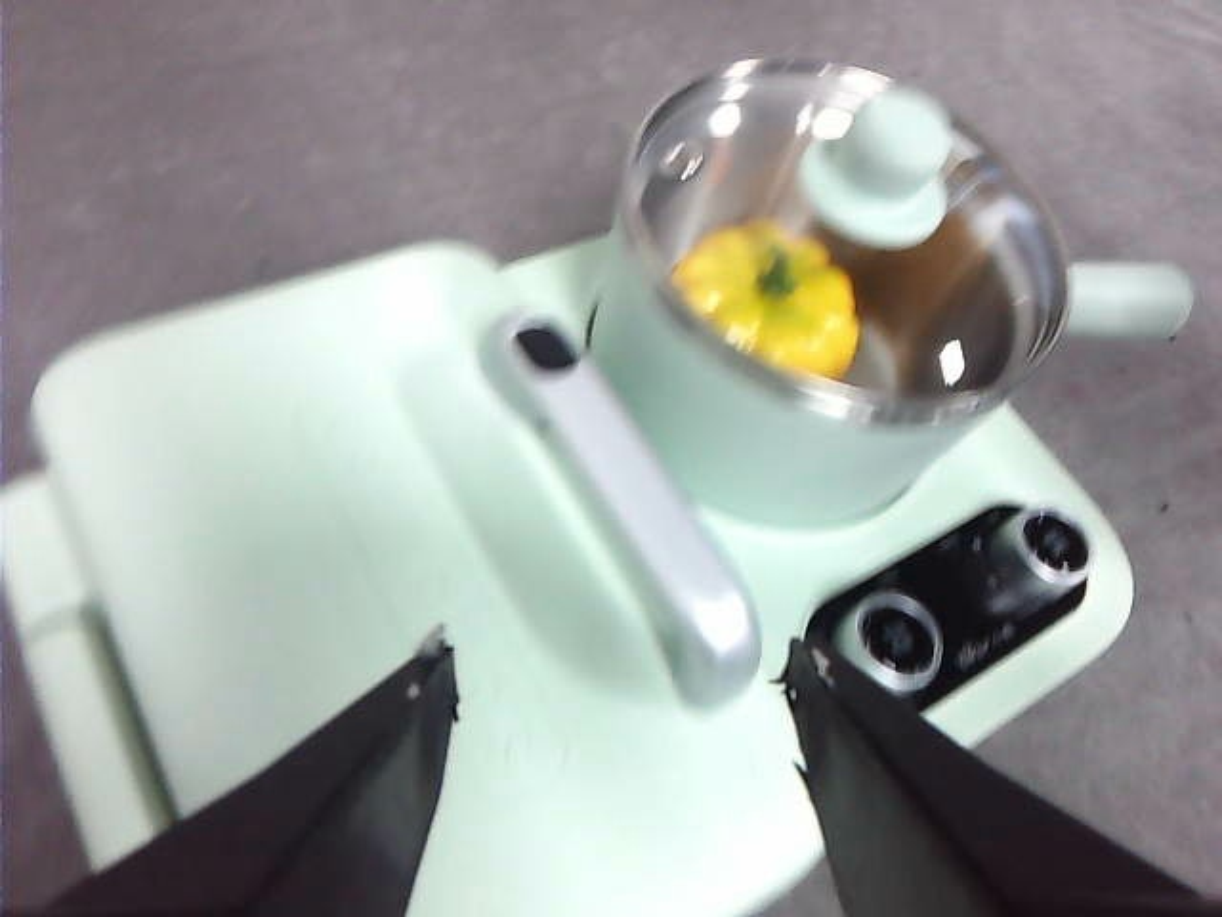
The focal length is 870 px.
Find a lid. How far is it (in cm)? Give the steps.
Location: (837, 153)
Edge pixels: (739, 366), (948, 113)
Apparent size = sqrt((948 - 739)^2 + (366 - 113)^2) = 328 px
Actual size ≈ 10.6 cm
Distance from the camera = focal length * actual size / apparent size = 870 * 10.6 / 328 = 28.1 cm
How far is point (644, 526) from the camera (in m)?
0.249
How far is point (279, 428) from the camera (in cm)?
28.2
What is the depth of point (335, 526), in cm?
26.8
